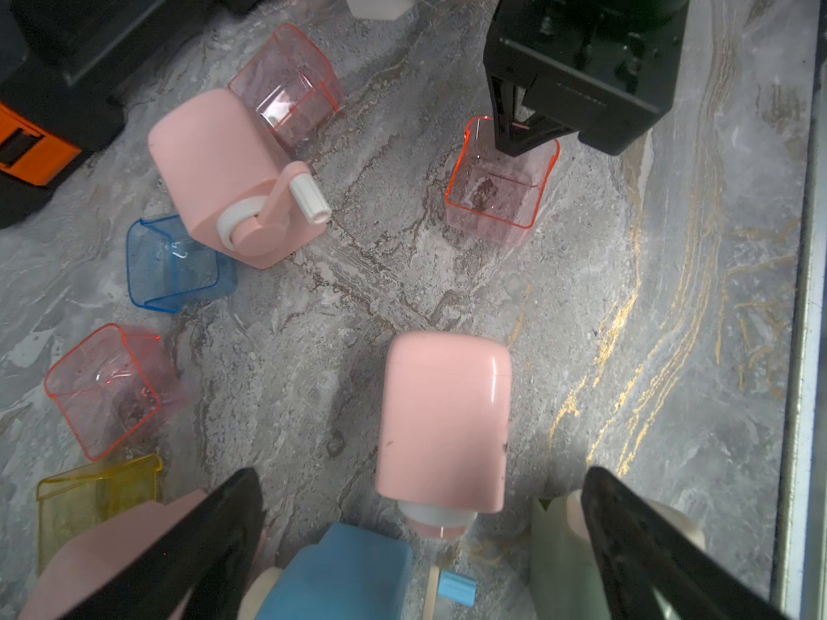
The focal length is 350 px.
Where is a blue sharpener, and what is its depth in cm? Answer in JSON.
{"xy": [343, 574], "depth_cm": 15.6}
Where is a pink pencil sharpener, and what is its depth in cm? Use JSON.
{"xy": [445, 419], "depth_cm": 13.9}
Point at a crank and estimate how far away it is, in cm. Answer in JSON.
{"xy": [278, 201], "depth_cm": 16.3}
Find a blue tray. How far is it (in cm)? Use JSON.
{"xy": [171, 269], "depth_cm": 24.4}
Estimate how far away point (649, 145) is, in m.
0.230
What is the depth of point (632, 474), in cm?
19.9
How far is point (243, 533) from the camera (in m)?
0.086
